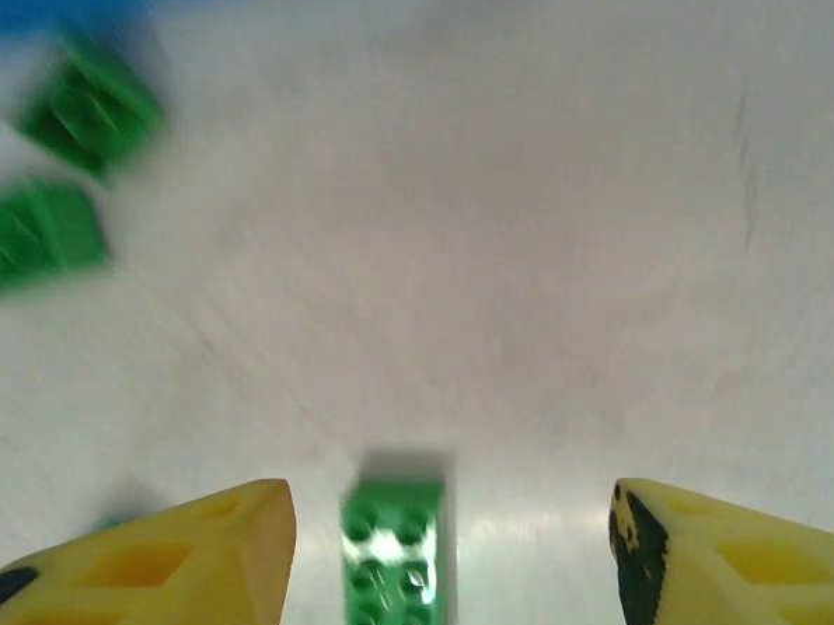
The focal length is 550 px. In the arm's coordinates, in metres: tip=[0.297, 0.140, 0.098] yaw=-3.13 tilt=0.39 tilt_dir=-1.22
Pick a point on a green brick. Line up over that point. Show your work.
Green brick: pixel (51, 236)
Spot straight below the gripper: (486, 381)
Error right in the image ≈ -0.138 m
Error up in the image ≈ 0.050 m
Image right, in the arm's axes = (cos(yaw), sin(yaw)) = (cos(-3.13), sin(-3.13)) = (-1.000, -0.012)
Image up, in the arm's axes = (-sin(yaw), cos(yaw)) = (0.012, -1.000)
Move = error right × image right + error up × image up = -0.138 × (-1.000, -0.012) + 0.050 × (0.012, -1.000) = (0.139, -0.048) m
Target = tip + move = (0.297, 0.140) + (0.139, -0.048) = (0.436, 0.092) m
Distance to move = √(0.139² + (-0.048)²) = 0.147 m
Lined up before moving (within 0.02 m)? 0.147 ≥ 0.02, so no
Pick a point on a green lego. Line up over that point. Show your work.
Green lego: pixel (394, 537)
Spot straight below the gripper: (486, 381)
Error right in the image ≈ -0.028 m
Error up in the image ≈ -0.046 m
Image right, in the arm's axes = (cos(yaw), sin(yaw)) = (cos(-3.13), sin(-3.13)) = (-1.000, -0.012)
Image up, in the arm's axes = (-sin(yaw), cos(yaw)) = (0.012, -1.000)
Move = error right × image right + error up × image up = -0.028 × (-1.000, -0.012) + (-0.046) × (0.012, -1.000) = (0.027, 0.046) m
Target = tip + move = (0.297, 0.140) + (0.027, 0.046) = (0.324, 0.186) m
Distance to move = √(0.027² + 0.046²) = 0.053 m
Lined up before moving (within 0.02 m)? 0.053 ≥ 0.02, so no
